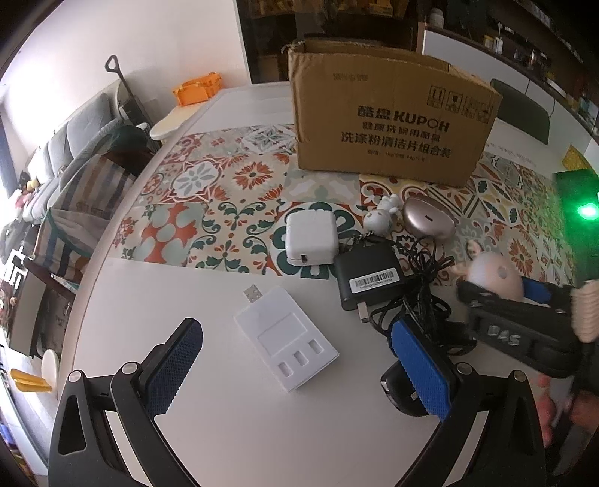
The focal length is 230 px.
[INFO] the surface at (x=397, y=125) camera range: 20 cm.
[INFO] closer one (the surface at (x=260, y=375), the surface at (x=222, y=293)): The surface at (x=260, y=375).
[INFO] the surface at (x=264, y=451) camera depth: 13 cm.
